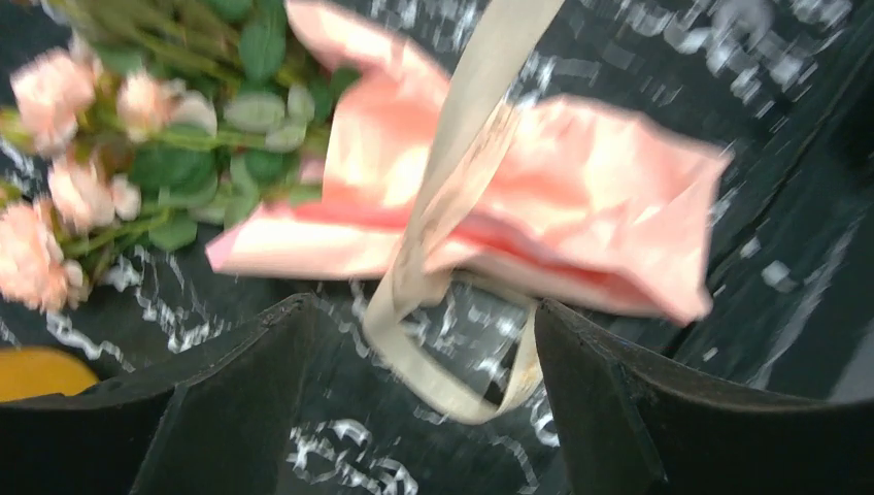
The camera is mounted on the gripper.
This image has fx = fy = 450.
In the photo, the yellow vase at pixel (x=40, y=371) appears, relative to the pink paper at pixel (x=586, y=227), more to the left.
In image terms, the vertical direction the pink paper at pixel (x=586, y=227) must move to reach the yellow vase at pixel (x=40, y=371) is down.
